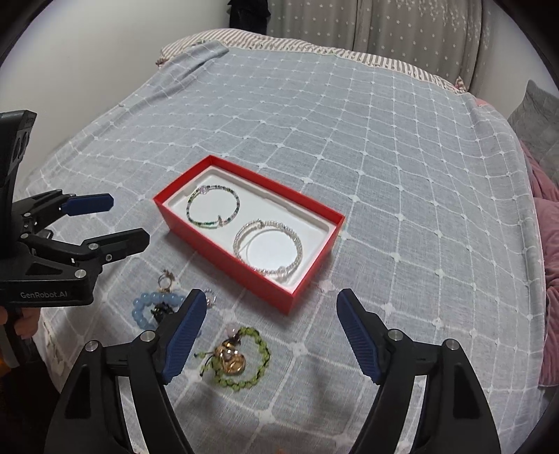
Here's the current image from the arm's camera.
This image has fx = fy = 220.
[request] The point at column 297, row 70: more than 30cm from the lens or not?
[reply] yes
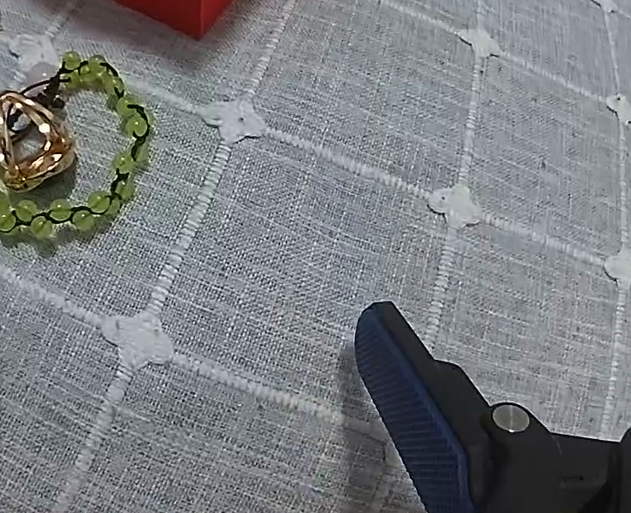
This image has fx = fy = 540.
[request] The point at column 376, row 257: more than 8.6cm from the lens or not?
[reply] yes
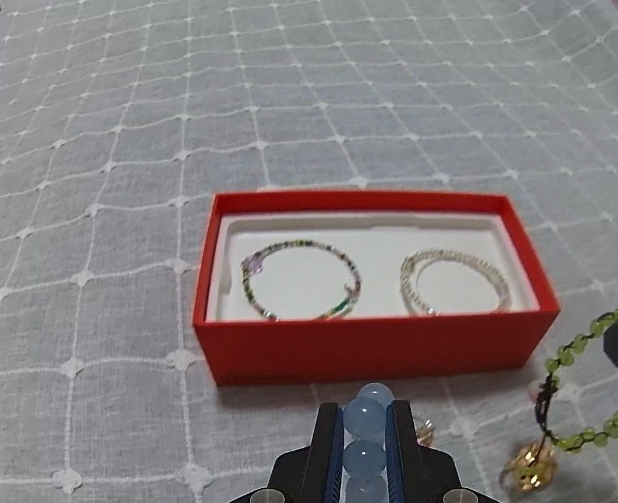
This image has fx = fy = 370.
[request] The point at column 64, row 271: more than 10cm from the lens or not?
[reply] yes
